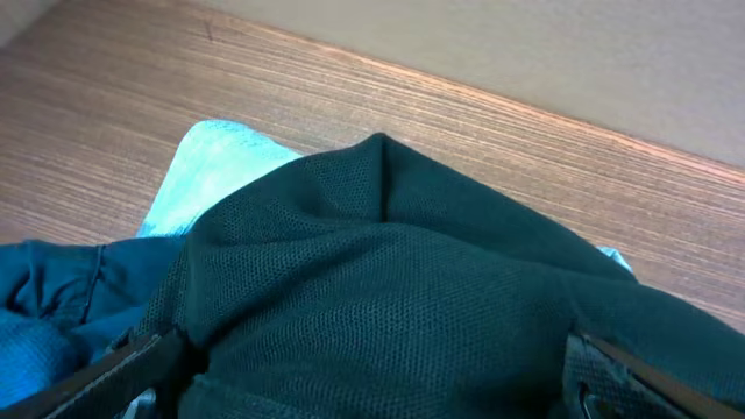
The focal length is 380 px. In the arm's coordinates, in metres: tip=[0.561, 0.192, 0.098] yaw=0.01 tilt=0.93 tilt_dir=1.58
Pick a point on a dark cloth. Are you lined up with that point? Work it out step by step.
Dark cloth: at (376, 295)
Going straight down, the gripper lands at: (369, 343)
Offset right in the image ≈ 0.001 m
Offset up in the image ≈ 0.009 m
Image right, in the arm's axes = (cos(yaw), sin(yaw)) = (cos(0.01), sin(0.01)) = (1.000, 0.010)
Image up, in the arm's axes = (-sin(yaw), cos(yaw)) = (-0.010, 1.000)
Move = offset right × image right + offset up × image up = 0.001 × (1.000, 0.010) + 0.009 × (-0.010, 1.000) = (0.001, 0.009) m
Goal = tip + move = (0.561, 0.192) + (0.001, 0.009) = (0.562, 0.201) m
Length of the move = √(0.001² + 0.009²) = 0.009 m
Lined up (within 0.02 m)? 0.009 < 0.02, so yes
